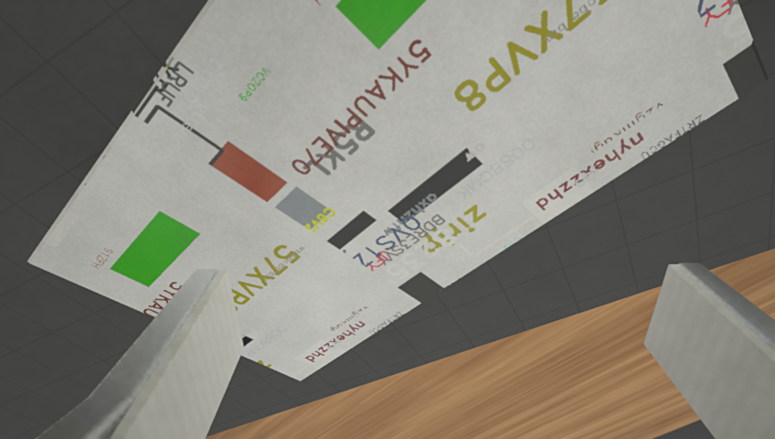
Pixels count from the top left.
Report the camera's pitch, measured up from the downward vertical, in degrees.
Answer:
40°
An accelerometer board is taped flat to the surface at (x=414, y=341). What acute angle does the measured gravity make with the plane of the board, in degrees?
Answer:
90°
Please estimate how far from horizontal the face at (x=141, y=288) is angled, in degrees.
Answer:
0°
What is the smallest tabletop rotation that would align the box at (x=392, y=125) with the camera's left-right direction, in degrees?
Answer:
45°
